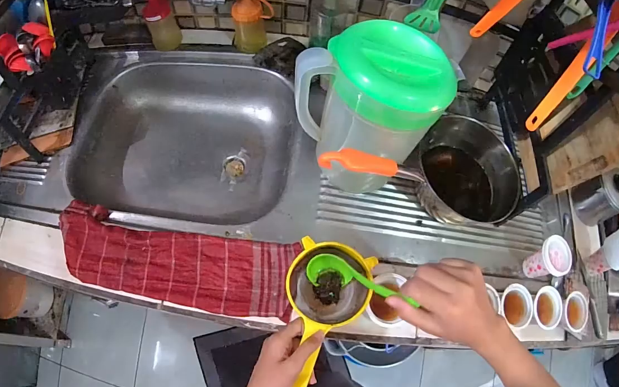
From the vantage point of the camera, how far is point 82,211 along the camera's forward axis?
1.667 feet

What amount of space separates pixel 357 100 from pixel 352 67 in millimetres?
40

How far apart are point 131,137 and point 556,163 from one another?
0.873 meters

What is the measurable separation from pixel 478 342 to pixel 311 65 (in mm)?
350

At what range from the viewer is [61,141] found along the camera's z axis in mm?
574

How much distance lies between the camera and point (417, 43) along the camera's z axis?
0.380 metres

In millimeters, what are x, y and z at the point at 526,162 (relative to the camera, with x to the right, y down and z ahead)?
(393, -64, 533)

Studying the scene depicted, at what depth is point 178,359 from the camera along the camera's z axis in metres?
1.211

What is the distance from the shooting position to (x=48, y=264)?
1.518ft

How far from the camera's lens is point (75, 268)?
0.471m

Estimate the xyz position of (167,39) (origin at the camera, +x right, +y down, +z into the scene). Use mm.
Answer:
(-316, -361, 687)

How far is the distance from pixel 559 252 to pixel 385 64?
47.0 cm

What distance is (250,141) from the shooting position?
759 millimetres

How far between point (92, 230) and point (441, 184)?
0.625m

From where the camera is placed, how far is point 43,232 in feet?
1.629

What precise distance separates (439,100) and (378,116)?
0.267ft

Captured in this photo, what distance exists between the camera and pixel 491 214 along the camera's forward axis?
588 millimetres

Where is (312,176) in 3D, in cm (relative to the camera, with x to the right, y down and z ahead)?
(0.6, -2.9, 60.1)
